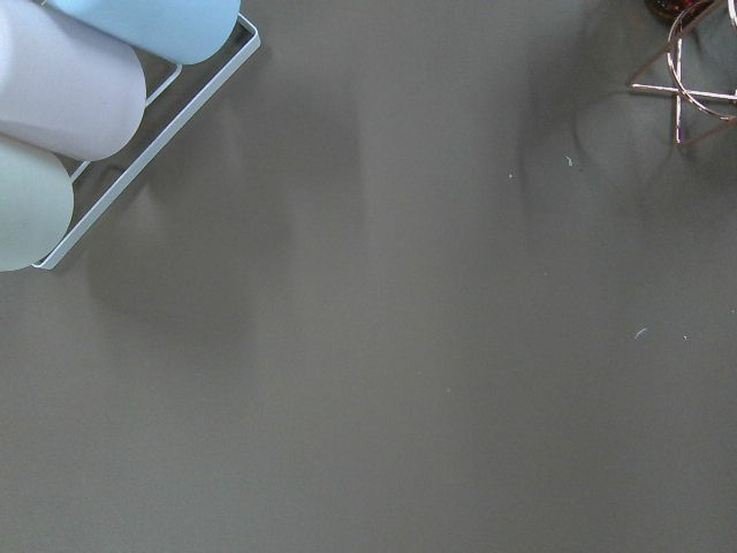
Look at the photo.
- I want to know how far the point at (65,335) is from the camera.
1) 375 mm 2) 746 mm
- 1)
- I want to know how far the point at (225,180) is from the camera.
1) 389 mm 2) 257 mm 3) 112 mm 4) 170 mm
- 1)
- I want to know how far the point at (705,505) is from the camera.
1) 112 mm 2) 715 mm 3) 207 mm 4) 385 mm
- 4)
- I want to know how far the point at (145,398) is from the camera.
1) 1020 mm 2) 374 mm 3) 227 mm 4) 618 mm
- 2)
- I want to know how far the point at (437,267) is from the camera.
1) 586 mm 2) 390 mm
- 2)
- I want to know how far the point at (513,471) is from the camera.
1) 794 mm 2) 183 mm 3) 1656 mm 4) 381 mm
- 4)
- Please report the distance between the lens and the point at (720,330).
1) 199 mm 2) 396 mm
- 2)
